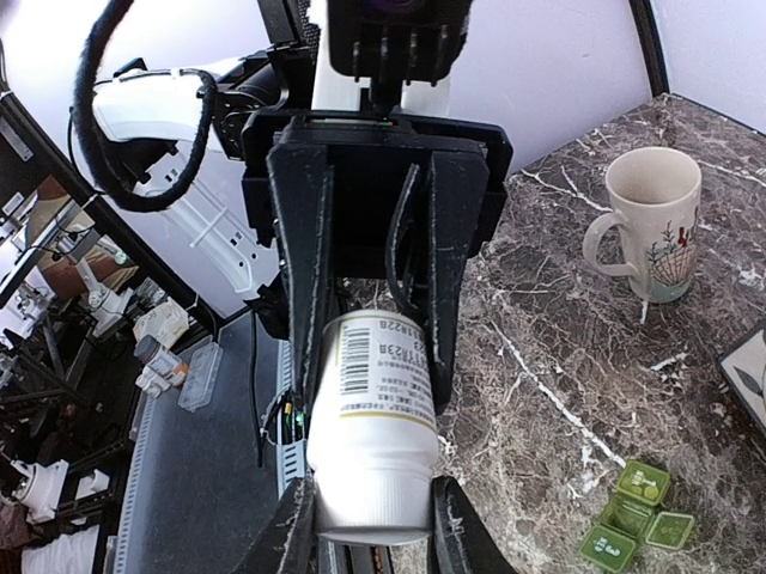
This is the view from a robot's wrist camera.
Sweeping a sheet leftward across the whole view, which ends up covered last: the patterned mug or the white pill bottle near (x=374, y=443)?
the white pill bottle
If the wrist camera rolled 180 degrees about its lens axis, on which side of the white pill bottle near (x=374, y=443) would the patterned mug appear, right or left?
left
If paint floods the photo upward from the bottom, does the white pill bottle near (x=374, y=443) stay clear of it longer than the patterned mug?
no
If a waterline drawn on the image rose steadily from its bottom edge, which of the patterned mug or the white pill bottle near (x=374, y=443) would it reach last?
the patterned mug
